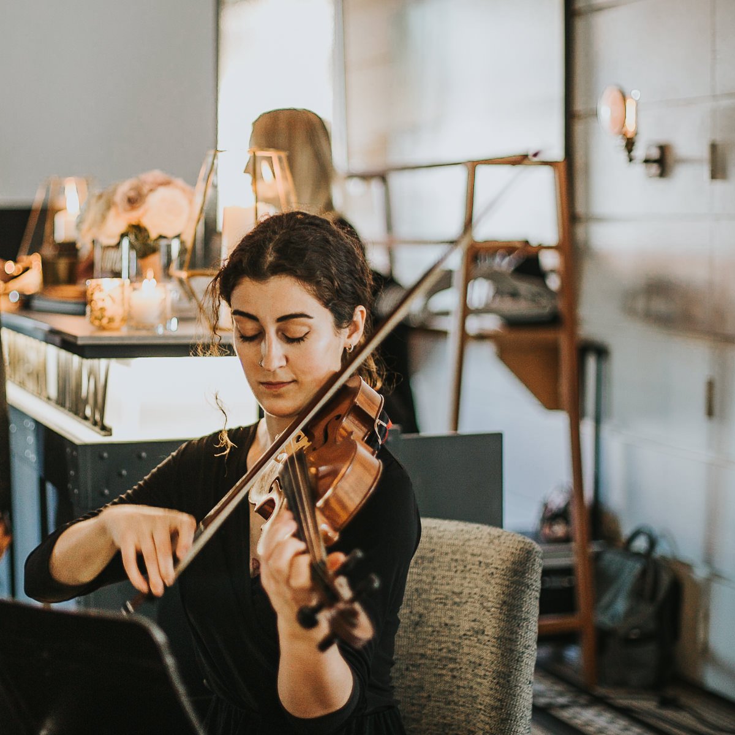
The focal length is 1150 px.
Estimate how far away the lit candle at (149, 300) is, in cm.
216.0
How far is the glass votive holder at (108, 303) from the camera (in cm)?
214.6
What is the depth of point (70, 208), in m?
3.186
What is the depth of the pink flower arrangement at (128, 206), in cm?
234.6
